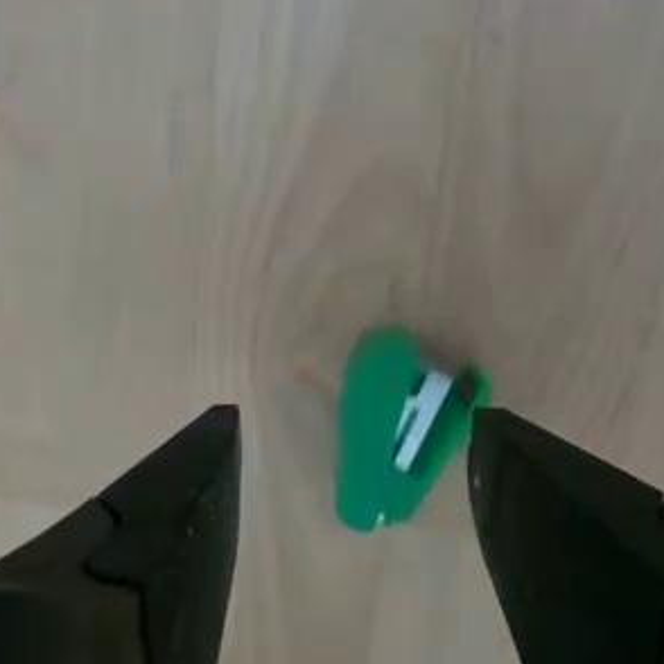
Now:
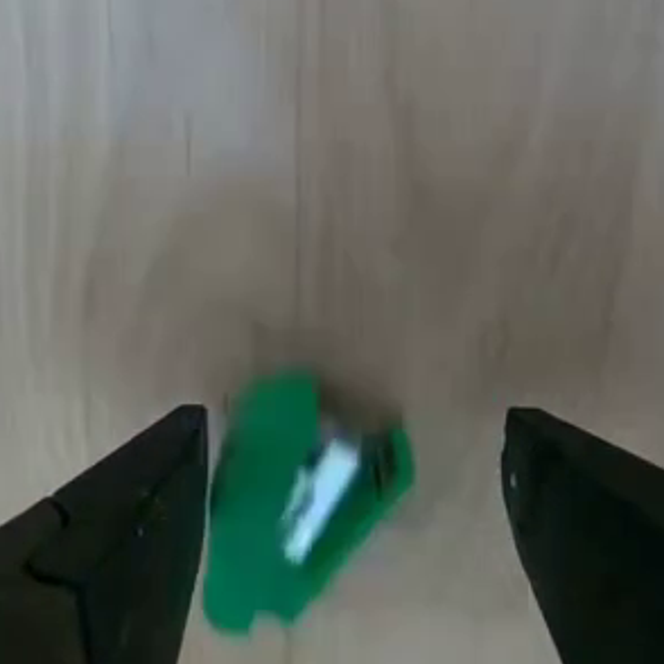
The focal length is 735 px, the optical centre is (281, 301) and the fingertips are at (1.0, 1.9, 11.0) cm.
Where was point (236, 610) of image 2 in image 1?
[361, 515]
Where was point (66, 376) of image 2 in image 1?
[242, 314]
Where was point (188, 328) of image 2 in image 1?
[342, 285]
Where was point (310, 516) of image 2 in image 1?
[415, 435]
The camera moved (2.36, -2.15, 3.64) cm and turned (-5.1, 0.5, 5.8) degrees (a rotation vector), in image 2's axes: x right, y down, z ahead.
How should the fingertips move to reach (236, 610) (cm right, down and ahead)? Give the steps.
Same point in image 1: (361, 515)
Lens distortion: small
With the camera's turn undone = (361, 515) rotated by (5.1, -0.5, -5.8) degrees = (370, 437)
Shift in y = 437 - 610 = -173 px
Pixels from centre = 437 - 301 = 136 px
Depth = (focal length * move down - pixels from centre * move ahead) / shift = (735 * (-2.15) - 136 * 3.64) / (-173) = (-1580.25 - 495.04) / (-173) = -2075.29 / (-173) = 12.0 cm
Right of the camera = (x - centre x) * depth / focal length = (236 - 281) * 12.0 / 735 = -0.7 cm
Down from the camera = (y - centre y) * depth / focal length = (610 - 301) * 12.0 / 735 = 5.0 cm
From the fingertips = (right, down, depth) - fingertips = (-0.7, 5.0, 12.0) - (1.0, 1.9, 11.0) = (-1.7, 3.1, 1.0) cm
Between the fingers? no
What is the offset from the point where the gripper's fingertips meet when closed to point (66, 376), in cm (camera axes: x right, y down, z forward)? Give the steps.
Same point in image 1: (242, 314)
Lens distortion: small
With the camera's turn undone = (242, 314) rotated by (5.1, -0.5, -5.8) degrees = (234, 253)
Shift in x = 234 - 66 = 168 px
Pixels from centre = 234 - 281 = -47 px
Depth = (focal length * move right - pixels from centre * move ahead) / shift = (735 * 2.36 - (-47) * 3.64) / 168 = (1734.6 - (-171.08)) / 168 = 1905.68 / 168 = 11.3 cm
Right of the camera = (x - centre x) * depth / focal length = (66 - 281) * 11.3 / 735 = -3.3 cm
Down from the camera = (y - centre y) * depth / focal length = (376 - 301) * 11.3 / 735 = 1.2 cm
From the fingertips = (right, down, depth) - fingertips = (-3.3, 1.2, 11.3) - (1.0, 1.9, 11.0) = (-4.3, -0.7, 0.3) cm
Between the fingers? maybe
